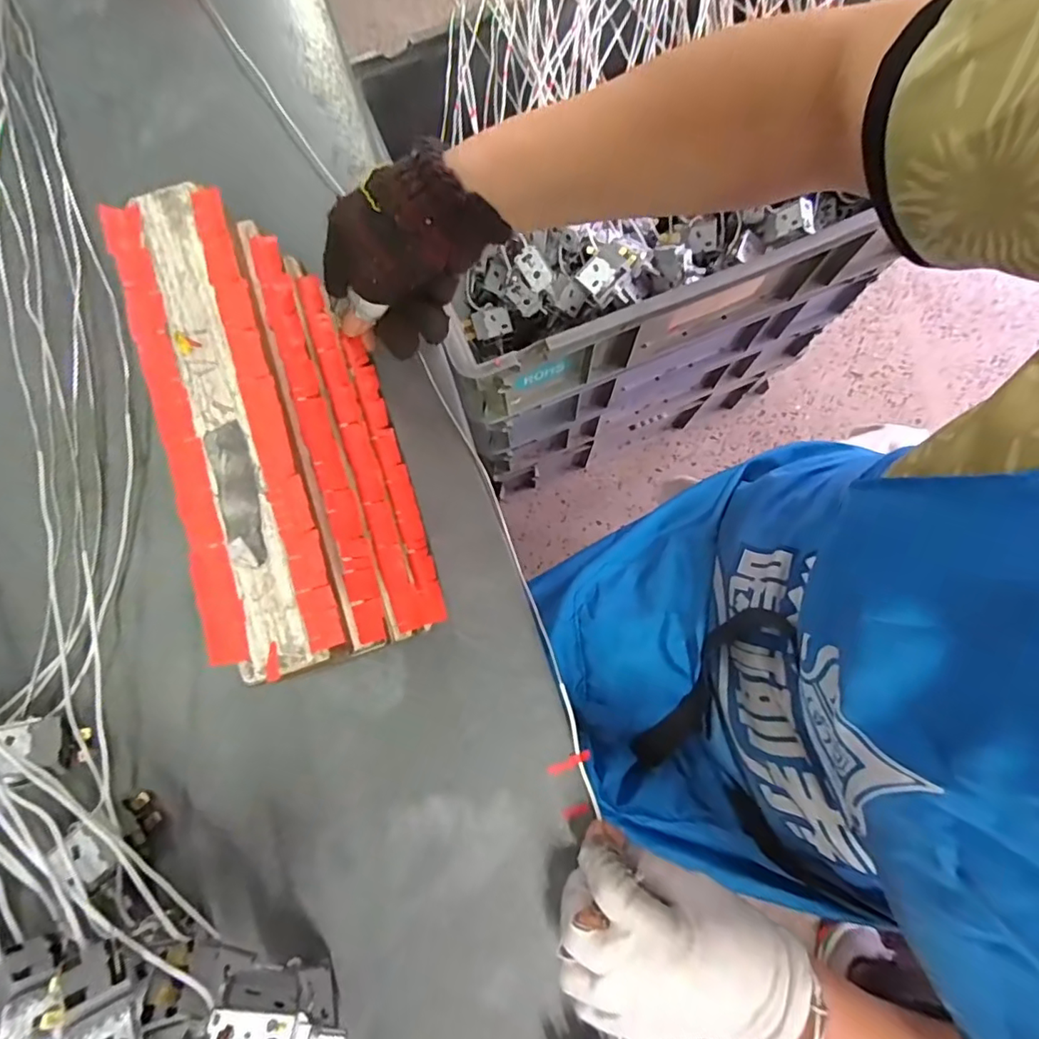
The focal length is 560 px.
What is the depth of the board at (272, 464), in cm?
31.2
